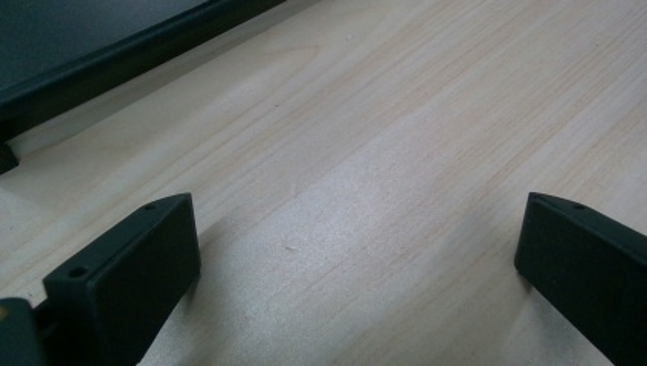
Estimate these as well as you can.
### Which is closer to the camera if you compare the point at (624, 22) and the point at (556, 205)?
the point at (556, 205)

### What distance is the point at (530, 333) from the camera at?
10.4 centimetres

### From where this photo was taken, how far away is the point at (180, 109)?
14.1 centimetres

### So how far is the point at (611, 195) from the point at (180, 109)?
17.4 centimetres

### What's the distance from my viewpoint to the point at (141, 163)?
12.8 centimetres

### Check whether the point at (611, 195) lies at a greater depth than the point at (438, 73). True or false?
false

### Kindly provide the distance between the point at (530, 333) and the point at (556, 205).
5.0 centimetres

